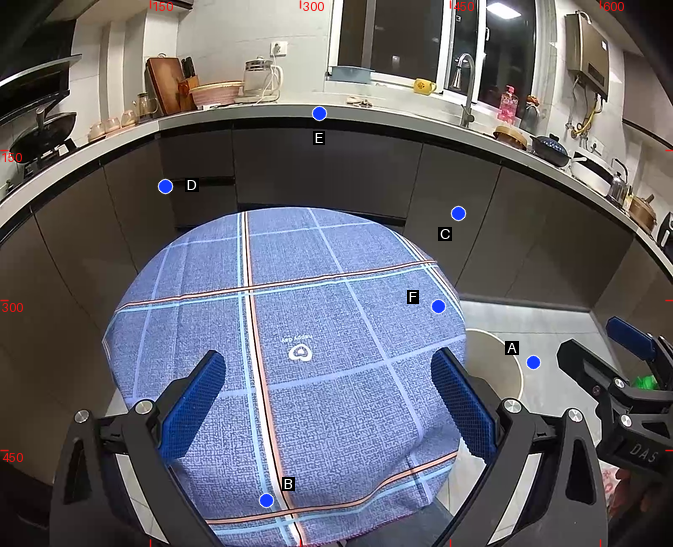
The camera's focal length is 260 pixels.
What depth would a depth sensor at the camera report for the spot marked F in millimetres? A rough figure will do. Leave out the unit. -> 373
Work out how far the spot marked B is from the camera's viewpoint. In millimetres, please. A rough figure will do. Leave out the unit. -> 174
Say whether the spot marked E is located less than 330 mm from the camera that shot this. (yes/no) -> no
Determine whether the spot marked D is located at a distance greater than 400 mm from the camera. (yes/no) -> yes
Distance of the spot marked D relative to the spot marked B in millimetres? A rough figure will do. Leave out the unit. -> 1172
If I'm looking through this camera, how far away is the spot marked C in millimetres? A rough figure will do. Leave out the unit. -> 906
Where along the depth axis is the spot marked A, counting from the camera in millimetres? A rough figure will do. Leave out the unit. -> 921
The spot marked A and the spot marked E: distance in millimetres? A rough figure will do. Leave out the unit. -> 1401
